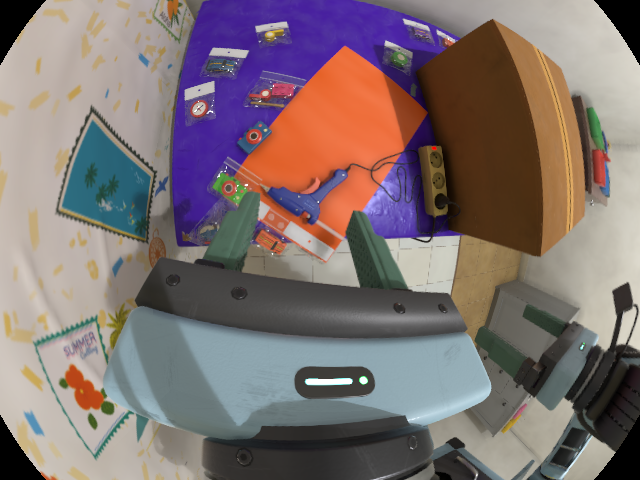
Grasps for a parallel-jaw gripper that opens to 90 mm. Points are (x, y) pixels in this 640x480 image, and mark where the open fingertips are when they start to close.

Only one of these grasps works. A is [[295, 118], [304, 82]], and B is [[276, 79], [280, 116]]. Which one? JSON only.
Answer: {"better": "B", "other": "misses"}

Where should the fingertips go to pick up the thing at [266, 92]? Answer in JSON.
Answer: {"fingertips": [[275, 81], [276, 114]]}

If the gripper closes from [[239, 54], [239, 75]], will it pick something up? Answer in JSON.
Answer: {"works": false, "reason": "slips"}

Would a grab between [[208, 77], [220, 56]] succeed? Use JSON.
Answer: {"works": true}

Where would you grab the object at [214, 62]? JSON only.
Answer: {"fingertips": [[220, 77], [225, 57]]}

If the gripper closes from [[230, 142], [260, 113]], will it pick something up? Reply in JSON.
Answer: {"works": false, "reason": "slips"}

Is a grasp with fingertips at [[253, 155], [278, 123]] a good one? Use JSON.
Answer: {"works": false, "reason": "slips"}

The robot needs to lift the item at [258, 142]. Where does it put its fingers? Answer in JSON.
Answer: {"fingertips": [[239, 154], [270, 122]]}

